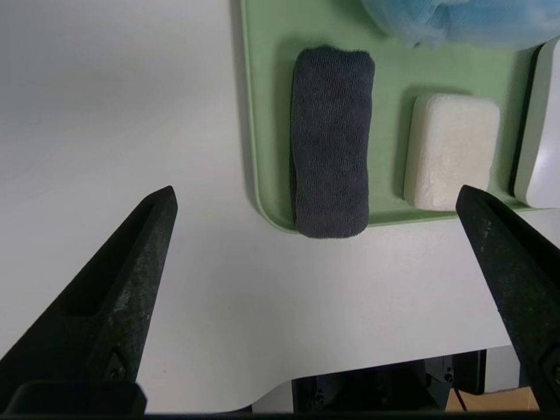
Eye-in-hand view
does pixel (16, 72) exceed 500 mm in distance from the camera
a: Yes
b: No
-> b
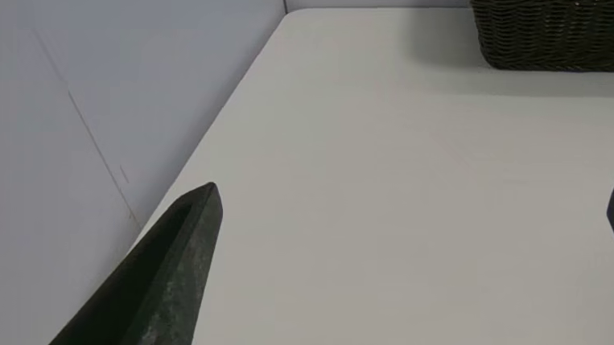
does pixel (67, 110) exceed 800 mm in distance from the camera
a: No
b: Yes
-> a
